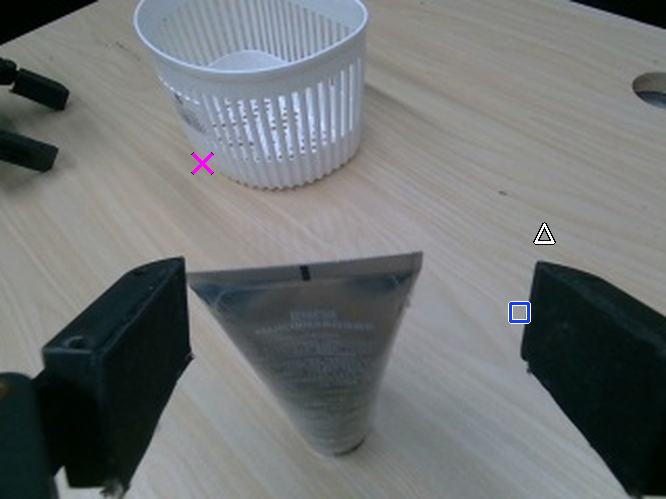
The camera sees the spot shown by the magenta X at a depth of 349 millimetres.
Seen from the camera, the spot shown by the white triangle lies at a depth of 291 millimetres.
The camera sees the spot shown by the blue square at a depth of 261 millimetres.
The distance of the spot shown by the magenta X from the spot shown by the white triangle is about 248 millimetres.
